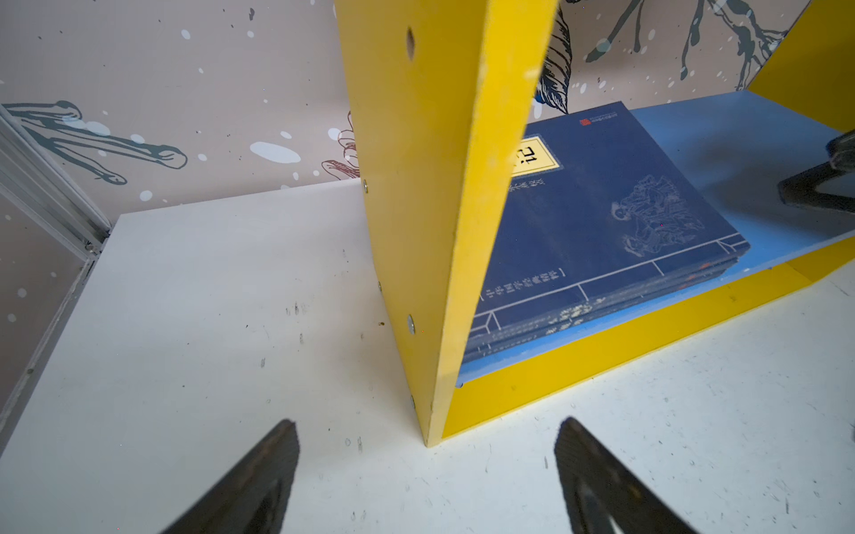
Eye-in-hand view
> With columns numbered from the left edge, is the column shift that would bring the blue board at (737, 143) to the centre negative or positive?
negative
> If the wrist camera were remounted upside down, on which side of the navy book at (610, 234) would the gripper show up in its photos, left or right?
right
